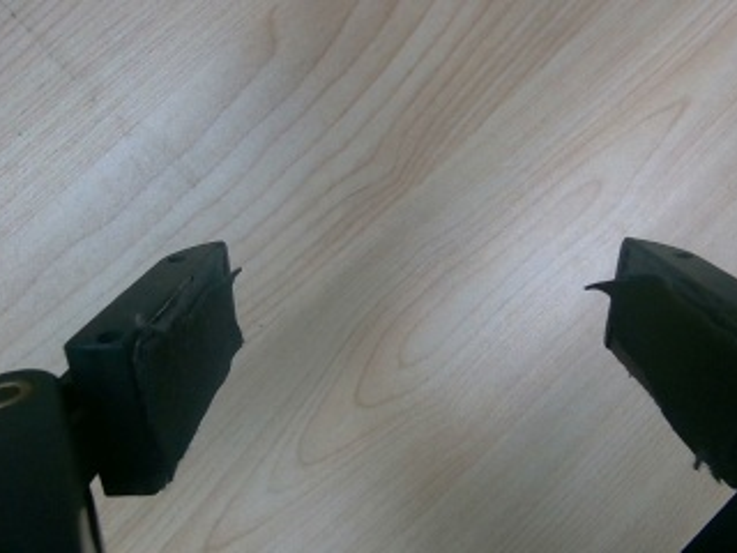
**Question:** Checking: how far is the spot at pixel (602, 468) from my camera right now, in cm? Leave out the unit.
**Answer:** 19.0

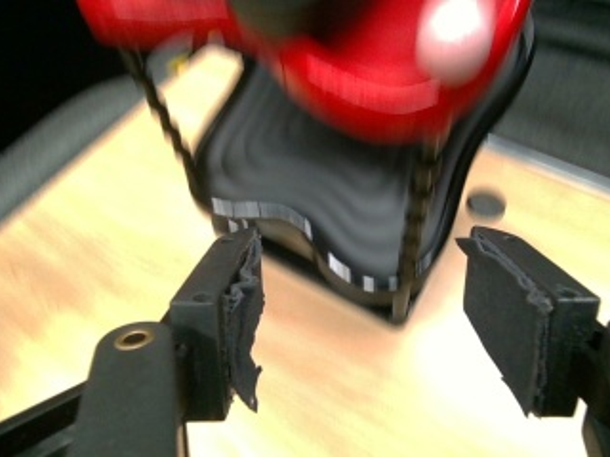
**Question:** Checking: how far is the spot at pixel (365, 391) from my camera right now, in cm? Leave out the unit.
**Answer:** 40.9

